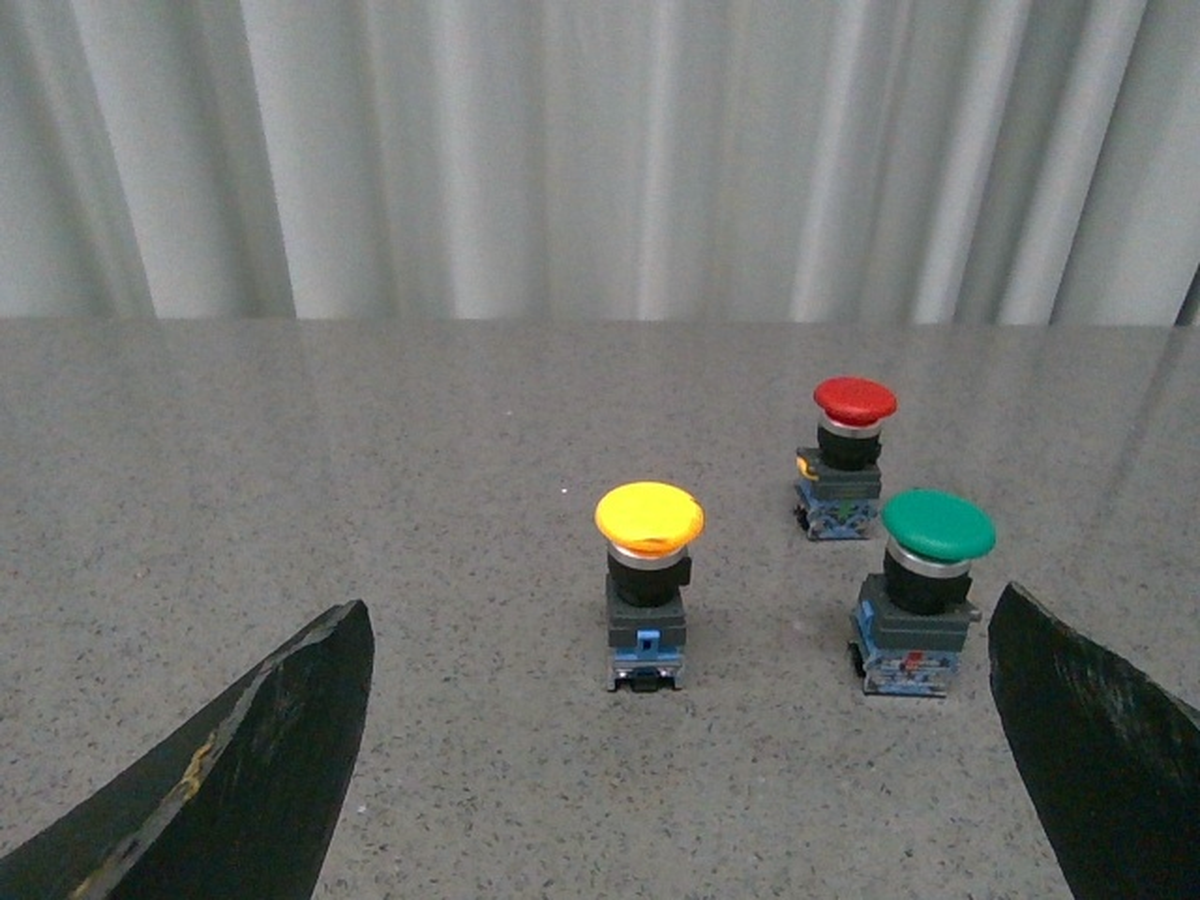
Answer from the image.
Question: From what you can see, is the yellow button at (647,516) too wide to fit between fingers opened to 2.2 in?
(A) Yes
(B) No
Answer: B

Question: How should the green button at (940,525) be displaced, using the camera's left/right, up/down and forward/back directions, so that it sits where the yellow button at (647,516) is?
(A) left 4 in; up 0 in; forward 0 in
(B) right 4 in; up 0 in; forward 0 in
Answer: A

